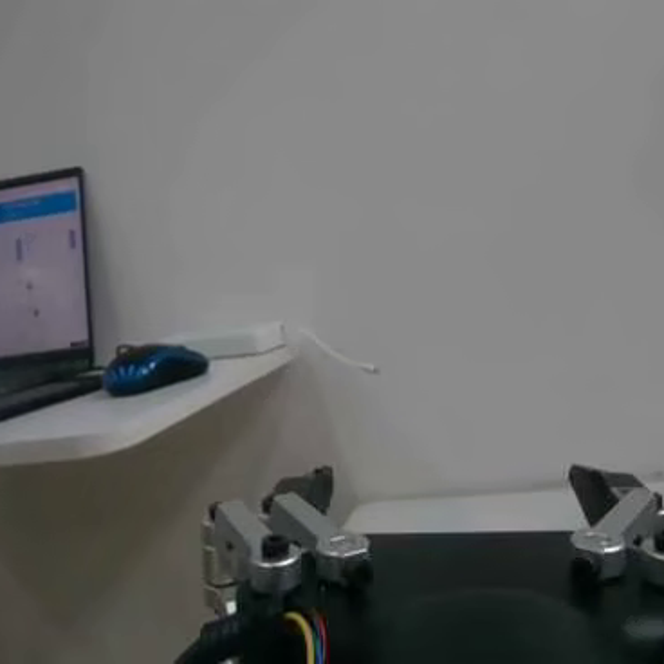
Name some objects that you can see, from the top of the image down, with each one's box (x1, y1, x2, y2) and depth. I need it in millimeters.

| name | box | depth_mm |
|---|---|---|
| white power adapter | [162, 323, 287, 359] | 629 |
| blue computer mouse | [103, 345, 209, 397] | 488 |

